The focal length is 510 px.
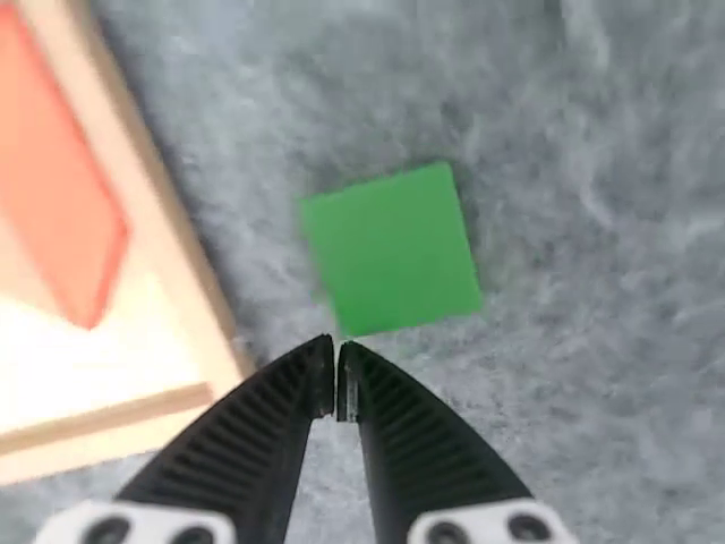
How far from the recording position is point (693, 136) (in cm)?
11.4

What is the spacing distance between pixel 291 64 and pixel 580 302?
9.0cm

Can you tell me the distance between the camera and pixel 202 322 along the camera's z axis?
5.08 inches

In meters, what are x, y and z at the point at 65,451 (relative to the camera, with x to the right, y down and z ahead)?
(-0.090, 0.052, 0.148)

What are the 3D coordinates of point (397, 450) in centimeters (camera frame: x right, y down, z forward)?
(0.4, 3.2, 9.3)

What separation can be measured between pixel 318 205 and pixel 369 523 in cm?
10.3

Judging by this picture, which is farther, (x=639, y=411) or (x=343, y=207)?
(x=639, y=411)

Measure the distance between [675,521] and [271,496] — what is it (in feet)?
0.43

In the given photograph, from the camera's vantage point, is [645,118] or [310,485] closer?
[645,118]

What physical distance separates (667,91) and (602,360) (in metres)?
0.07

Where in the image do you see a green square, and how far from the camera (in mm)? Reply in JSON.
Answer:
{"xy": [392, 249], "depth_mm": 118}

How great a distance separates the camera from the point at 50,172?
4.63 inches

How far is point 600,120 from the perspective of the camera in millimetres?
114

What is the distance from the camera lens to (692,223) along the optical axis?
121 millimetres

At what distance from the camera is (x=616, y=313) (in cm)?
12.9

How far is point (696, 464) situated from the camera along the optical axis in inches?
5.64

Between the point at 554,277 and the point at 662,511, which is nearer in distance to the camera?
the point at 554,277

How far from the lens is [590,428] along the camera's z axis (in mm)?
142
